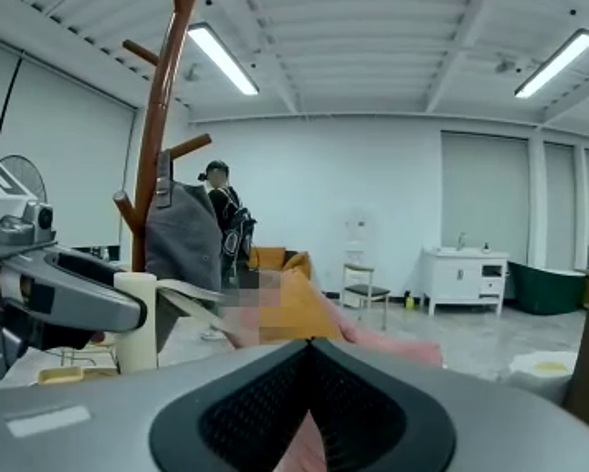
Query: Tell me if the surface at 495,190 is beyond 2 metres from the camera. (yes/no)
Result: Yes
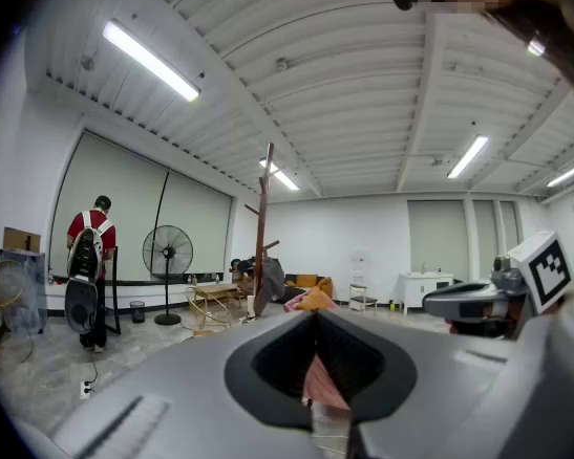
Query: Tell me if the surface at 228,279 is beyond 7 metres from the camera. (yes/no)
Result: No
